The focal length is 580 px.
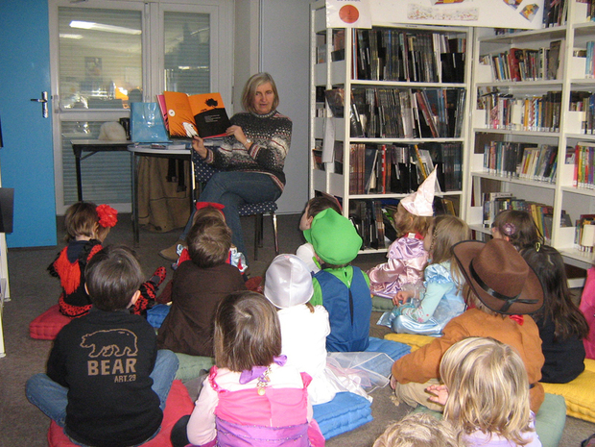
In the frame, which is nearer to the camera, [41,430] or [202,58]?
[41,430]

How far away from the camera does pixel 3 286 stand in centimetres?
327

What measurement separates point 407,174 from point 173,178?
7.19 feet

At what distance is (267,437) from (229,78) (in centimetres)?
513

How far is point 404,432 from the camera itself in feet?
3.32

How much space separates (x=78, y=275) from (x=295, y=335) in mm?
1192

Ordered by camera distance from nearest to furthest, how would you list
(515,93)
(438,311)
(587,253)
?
(438,311)
(587,253)
(515,93)

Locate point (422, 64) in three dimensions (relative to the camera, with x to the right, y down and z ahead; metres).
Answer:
(0.88, -1.12, 4.09)

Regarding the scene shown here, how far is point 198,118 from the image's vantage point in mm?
3968

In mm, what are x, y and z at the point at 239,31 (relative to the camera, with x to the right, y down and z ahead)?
(-592, -1957, 5910)

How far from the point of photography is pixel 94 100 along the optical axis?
589 centimetres

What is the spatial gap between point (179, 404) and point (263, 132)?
7.88 feet

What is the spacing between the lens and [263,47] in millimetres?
5578

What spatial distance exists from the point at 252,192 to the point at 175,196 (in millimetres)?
1630

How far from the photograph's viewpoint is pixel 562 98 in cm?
353

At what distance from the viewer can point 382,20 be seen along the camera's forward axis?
3731mm

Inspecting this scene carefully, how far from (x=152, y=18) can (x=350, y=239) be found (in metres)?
4.43

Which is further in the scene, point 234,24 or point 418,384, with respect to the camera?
point 234,24

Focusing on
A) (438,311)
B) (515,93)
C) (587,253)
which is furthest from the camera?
(515,93)

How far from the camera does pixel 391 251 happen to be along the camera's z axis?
10.9ft

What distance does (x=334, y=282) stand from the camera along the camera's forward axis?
237 cm

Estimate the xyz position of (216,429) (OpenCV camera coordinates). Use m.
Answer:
(-0.23, 0.57, 1.62)

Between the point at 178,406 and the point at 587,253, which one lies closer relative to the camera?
the point at 178,406
